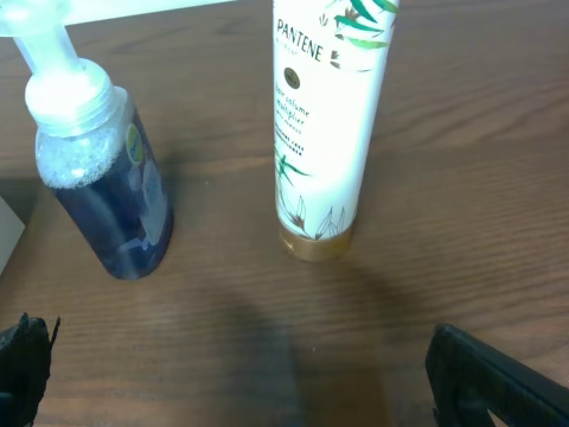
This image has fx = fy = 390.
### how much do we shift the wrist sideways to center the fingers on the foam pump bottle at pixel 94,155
2.8 inches to the left

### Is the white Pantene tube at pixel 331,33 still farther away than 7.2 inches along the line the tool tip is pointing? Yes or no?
no

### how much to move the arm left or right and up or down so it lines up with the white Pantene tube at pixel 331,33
1.3 inches to the right, 2.8 inches up

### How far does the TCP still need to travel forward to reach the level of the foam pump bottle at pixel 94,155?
4.4 inches

